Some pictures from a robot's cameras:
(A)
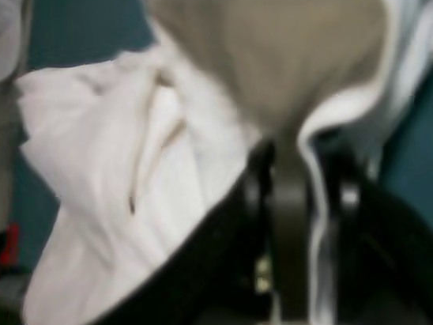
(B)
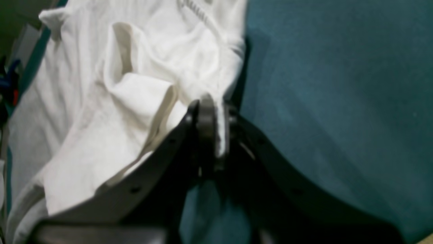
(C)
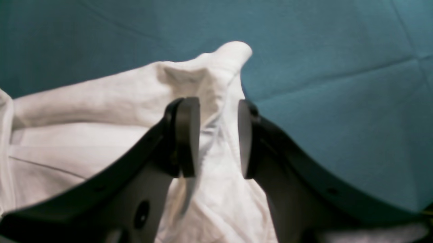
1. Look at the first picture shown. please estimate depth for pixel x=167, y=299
about 66 millimetres
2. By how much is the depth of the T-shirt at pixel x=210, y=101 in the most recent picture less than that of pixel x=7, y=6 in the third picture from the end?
608 millimetres
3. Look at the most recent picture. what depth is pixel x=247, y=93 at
about 190 millimetres
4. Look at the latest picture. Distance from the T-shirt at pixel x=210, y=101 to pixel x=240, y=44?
about 58 millimetres
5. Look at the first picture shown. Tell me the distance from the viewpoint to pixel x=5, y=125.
about 735 millimetres
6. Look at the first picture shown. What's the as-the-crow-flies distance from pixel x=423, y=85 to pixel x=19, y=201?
about 607 millimetres
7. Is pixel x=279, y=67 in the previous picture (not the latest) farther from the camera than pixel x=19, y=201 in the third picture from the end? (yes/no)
no
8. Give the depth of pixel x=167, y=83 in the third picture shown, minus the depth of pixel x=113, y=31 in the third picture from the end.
-269 millimetres
